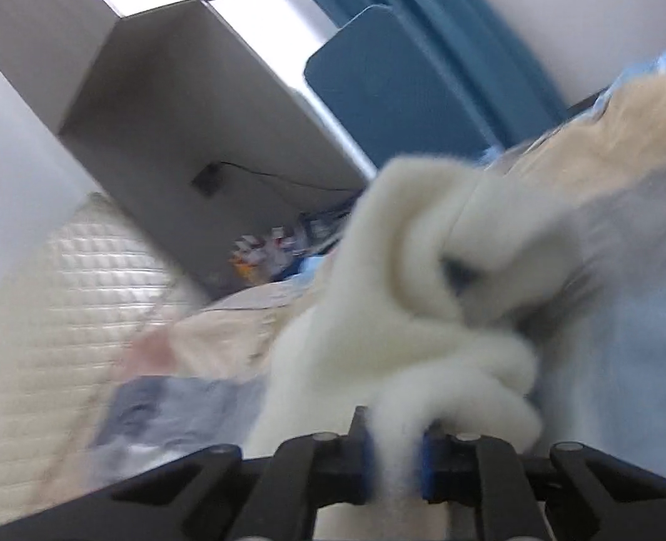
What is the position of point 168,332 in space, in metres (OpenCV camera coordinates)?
(-0.336, 0.120, 0.900)

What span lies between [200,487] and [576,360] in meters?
0.282

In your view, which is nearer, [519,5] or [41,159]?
[41,159]

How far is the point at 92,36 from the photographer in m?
0.987

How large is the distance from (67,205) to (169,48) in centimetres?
59.8

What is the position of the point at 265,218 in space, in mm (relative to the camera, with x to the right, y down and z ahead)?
(-241, -186, 1639)

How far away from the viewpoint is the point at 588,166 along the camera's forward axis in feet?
1.491

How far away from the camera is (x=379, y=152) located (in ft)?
4.598

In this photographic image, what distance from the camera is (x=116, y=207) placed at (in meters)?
1.279

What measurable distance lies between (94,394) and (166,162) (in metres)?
0.836

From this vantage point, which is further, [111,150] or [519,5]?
[519,5]

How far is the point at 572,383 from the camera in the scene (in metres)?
0.269

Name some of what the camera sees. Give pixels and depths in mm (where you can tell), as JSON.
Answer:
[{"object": "teal headboard panel", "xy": [401, 80], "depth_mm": 1251}, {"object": "cream fleece garment", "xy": [432, 287]}, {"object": "grey cabinet", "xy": [183, 106], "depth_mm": 1479}]

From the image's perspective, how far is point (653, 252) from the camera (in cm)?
30.0

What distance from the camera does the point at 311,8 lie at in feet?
5.870

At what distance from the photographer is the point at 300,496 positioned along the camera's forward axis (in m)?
0.070

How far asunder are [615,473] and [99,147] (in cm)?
155.5

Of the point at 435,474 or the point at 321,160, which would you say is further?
the point at 321,160
